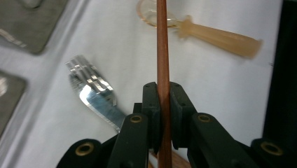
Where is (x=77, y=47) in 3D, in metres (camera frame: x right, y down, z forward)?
(-0.080, -0.041, 0.171)

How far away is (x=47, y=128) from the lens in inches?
5.89

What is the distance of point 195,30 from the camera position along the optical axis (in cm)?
15.9

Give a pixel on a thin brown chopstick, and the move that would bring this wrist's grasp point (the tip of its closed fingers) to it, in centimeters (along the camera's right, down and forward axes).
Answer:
(162, 52), offset (-0.1, -2.7, -2.3)

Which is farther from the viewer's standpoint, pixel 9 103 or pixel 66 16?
pixel 66 16

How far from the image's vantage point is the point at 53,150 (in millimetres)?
144

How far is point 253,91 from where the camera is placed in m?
0.148

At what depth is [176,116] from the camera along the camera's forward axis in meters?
0.075

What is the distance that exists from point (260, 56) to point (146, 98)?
0.144 metres

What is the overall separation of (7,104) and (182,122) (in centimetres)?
16.8

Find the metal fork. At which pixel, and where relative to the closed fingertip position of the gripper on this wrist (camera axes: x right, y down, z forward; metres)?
[92,91], offset (-0.064, 0.000, 0.036)

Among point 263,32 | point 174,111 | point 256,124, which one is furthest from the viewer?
point 263,32

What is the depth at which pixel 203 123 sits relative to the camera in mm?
64

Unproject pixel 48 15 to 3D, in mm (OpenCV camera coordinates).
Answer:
(-108, -74, 163)

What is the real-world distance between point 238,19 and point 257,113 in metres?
0.104

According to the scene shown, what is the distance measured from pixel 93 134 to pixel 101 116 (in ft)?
0.070

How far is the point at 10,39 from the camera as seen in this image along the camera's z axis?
140mm

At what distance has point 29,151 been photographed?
145 mm

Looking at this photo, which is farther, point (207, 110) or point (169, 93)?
point (207, 110)
